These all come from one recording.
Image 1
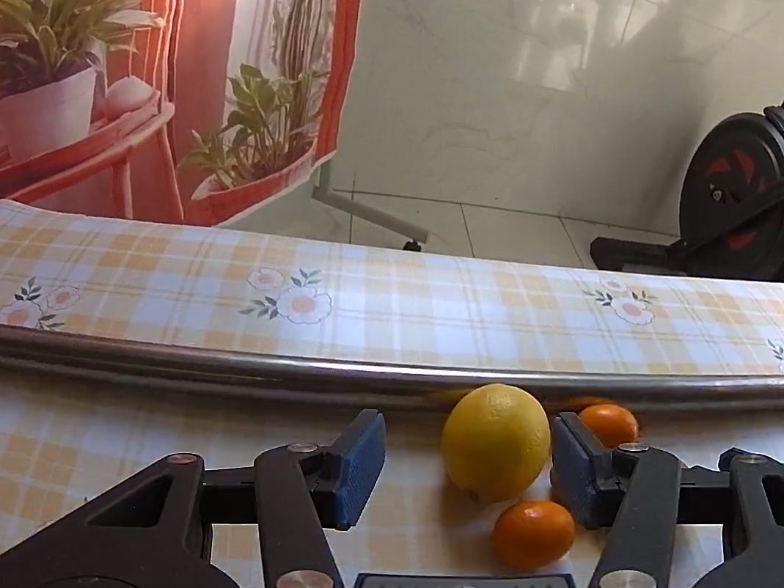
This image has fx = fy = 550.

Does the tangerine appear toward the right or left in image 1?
Right.
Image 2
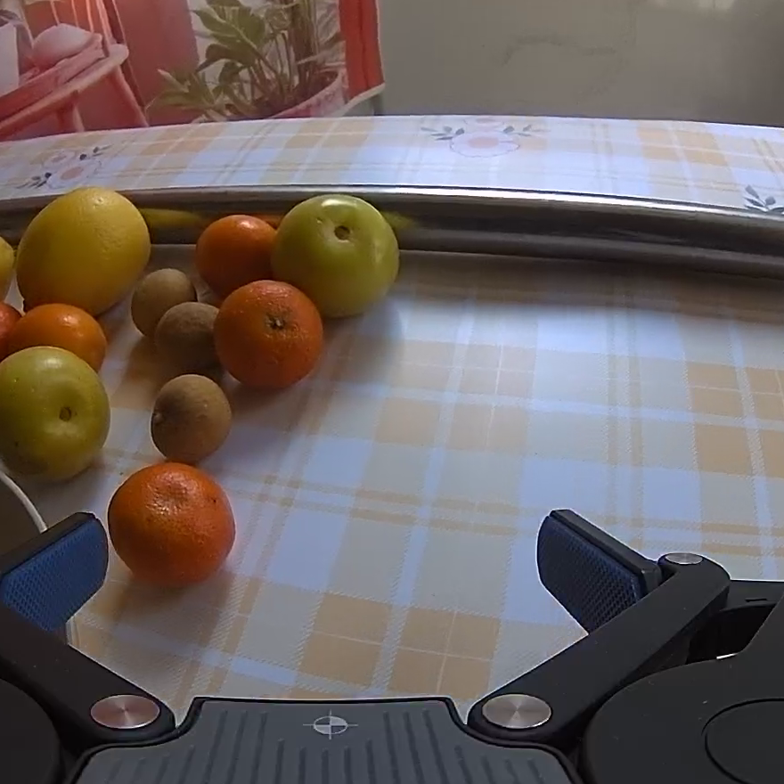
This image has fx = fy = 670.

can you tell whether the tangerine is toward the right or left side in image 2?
Left.
